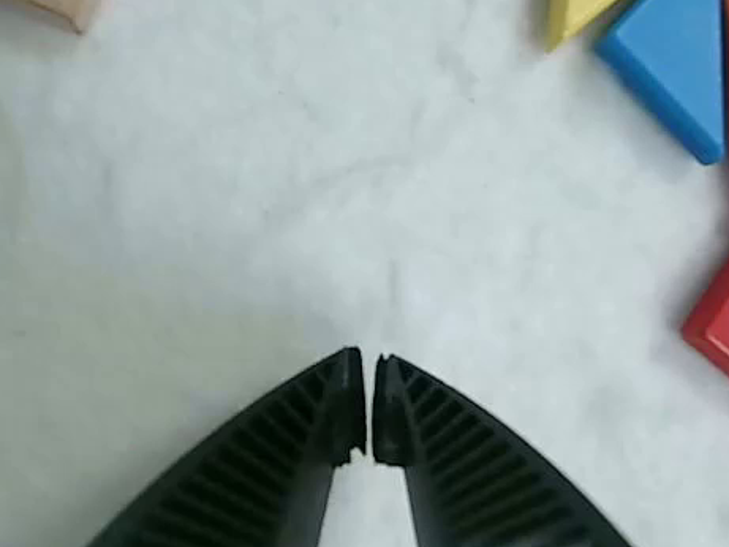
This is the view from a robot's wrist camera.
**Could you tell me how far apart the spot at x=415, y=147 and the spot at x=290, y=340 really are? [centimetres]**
4.3

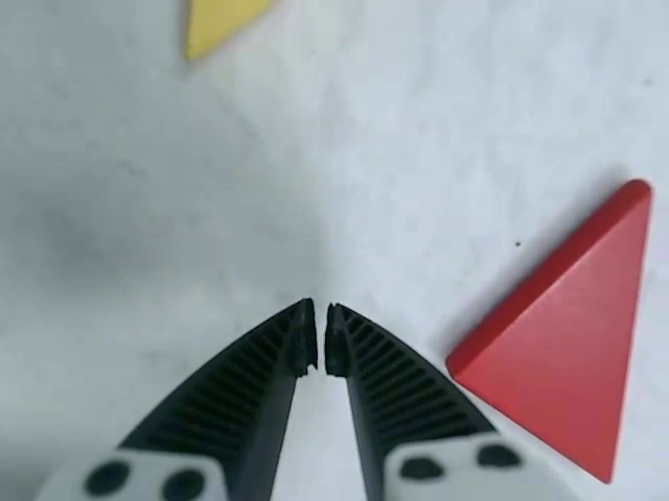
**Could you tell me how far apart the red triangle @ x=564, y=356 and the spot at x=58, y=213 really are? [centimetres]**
13.3

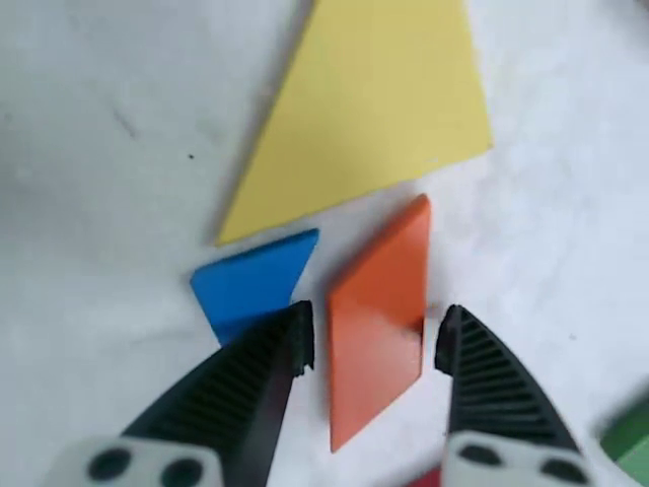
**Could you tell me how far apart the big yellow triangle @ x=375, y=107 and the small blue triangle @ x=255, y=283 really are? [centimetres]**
5.0

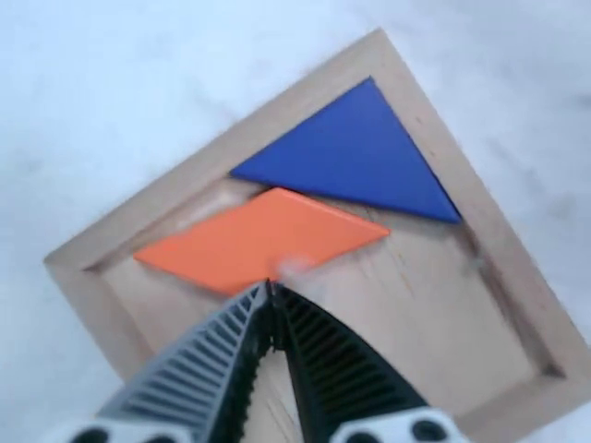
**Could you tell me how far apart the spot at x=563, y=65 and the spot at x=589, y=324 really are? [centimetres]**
7.5

